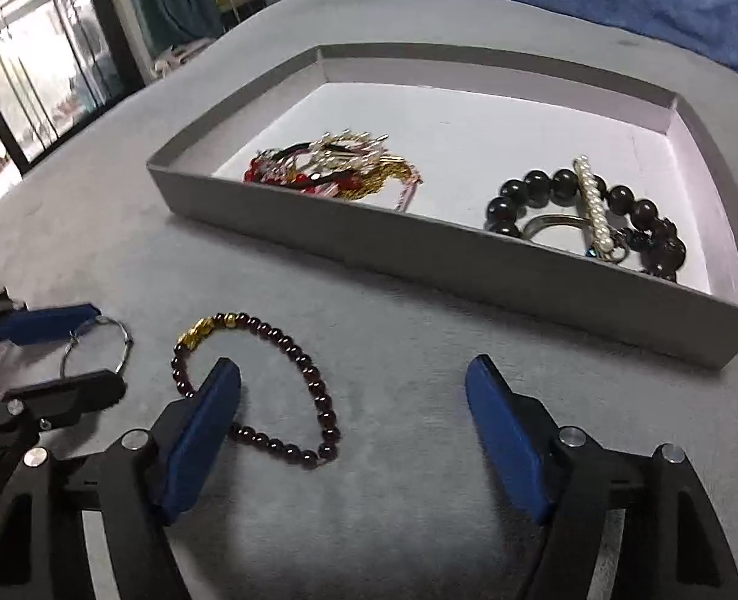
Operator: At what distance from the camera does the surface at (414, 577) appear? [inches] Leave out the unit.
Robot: 3
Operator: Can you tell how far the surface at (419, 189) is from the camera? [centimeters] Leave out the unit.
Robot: 18
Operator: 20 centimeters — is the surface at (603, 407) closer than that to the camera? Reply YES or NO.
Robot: YES
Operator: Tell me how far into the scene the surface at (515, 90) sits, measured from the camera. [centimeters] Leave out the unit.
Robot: 23
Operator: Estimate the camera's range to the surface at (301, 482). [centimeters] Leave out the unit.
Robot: 10
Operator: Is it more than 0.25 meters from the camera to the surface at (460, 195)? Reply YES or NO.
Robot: NO
